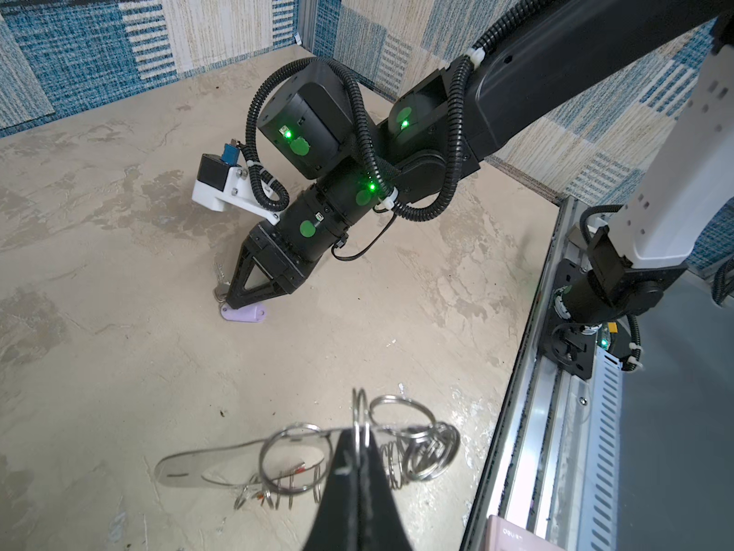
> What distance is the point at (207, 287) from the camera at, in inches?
13.8 inches
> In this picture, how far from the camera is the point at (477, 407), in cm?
36.4 centimeters
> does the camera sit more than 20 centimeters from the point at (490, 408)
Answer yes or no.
yes
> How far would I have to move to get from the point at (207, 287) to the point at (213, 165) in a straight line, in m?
0.138 meters
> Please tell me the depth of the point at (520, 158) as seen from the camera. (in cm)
67.0 centimeters
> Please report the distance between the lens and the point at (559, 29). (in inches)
7.3 inches
